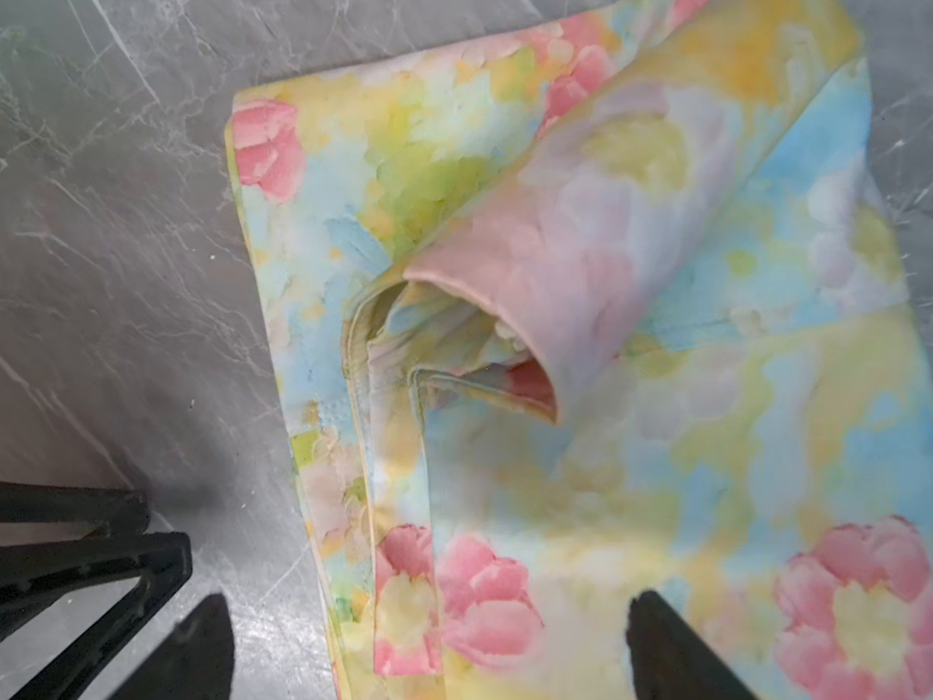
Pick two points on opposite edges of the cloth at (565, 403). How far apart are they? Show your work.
Physical size ~ 18.8 cm
Endpoints: (294, 459), (917, 332)
Apparent size = sqrt((917 - 294)**2 + (459 - 332)**2) = 636 px
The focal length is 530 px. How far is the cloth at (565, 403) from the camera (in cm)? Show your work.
Depth = focal length * physical size / apparent size = 530 * 18.8 / 636 = 15.7 cm
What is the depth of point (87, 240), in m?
0.209
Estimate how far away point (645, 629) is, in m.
0.088
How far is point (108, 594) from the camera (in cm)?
19.7
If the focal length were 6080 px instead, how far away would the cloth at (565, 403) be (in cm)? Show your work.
Depth = focal length * physical size / apparent size = 6080 * 18.8 / 636 = 179.7 cm
